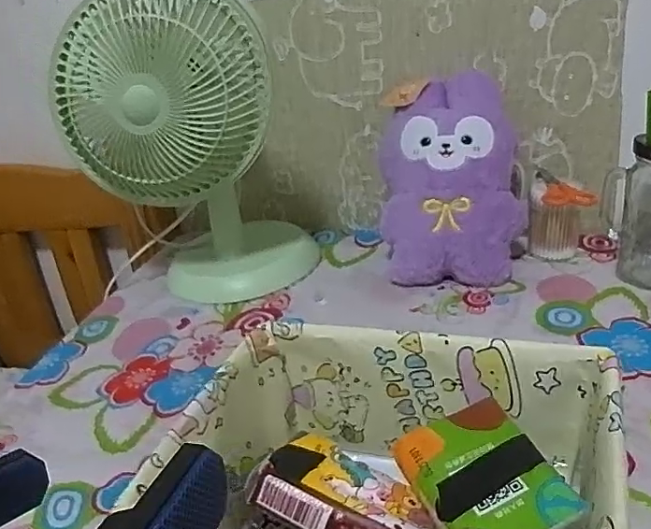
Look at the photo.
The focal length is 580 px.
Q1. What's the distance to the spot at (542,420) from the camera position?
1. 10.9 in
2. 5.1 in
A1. 1

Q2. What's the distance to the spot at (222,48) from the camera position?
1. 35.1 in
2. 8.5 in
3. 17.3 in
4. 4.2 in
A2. 3

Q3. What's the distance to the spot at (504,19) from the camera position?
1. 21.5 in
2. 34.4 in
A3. 1

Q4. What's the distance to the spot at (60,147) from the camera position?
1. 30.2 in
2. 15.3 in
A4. 1

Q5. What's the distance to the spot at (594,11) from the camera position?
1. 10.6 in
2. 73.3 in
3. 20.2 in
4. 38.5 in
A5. 3

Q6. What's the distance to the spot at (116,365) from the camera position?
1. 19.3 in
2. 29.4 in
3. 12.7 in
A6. 1

